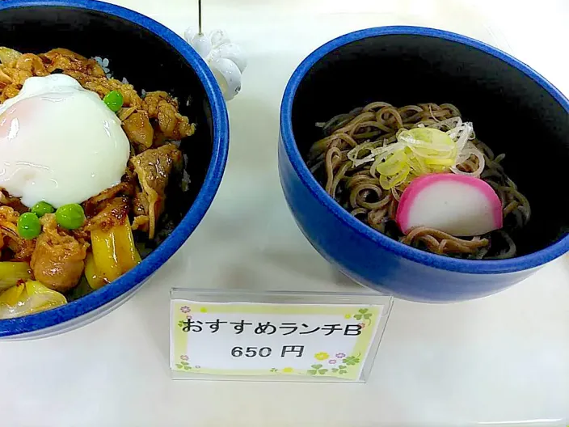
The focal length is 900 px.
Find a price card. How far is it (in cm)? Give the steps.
Location: (276, 335)
Edge pixels: (170, 335), (381, 335)
Size in the image = 381 − 170 = 211 px
Physical size ≈ 8.3 cm
Depth = focal length × physical size ÷ size in the image = 900 × 8.3 ÷ 211 = 35.4 cm
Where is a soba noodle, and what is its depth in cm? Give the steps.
Location: (387, 200)
Edge pixels: (318, 124), (515, 231)
Size in the image = √((515 − 318)² + (231 − 124)²) = 224 px
Physical size ≈ 10.0 cm
Depth = focal length × physical size ÷ size in the image = 900 × 10.0 ÷ 224 = 40.2 cm
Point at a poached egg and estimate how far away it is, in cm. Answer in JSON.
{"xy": [52, 145], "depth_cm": 39.8}
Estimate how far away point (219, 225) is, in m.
0.422
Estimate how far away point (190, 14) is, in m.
0.507
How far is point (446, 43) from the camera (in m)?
0.403
